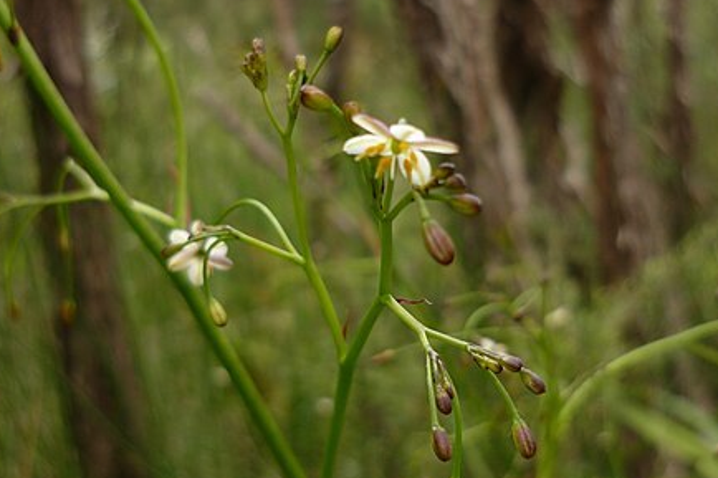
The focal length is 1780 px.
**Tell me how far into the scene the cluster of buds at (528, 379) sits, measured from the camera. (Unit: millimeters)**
290 mm.

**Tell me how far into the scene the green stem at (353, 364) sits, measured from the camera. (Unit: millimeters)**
309 mm.

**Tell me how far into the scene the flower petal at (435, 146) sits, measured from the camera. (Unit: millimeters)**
298 mm.

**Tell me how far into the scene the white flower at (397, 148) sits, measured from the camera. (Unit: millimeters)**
295 mm.

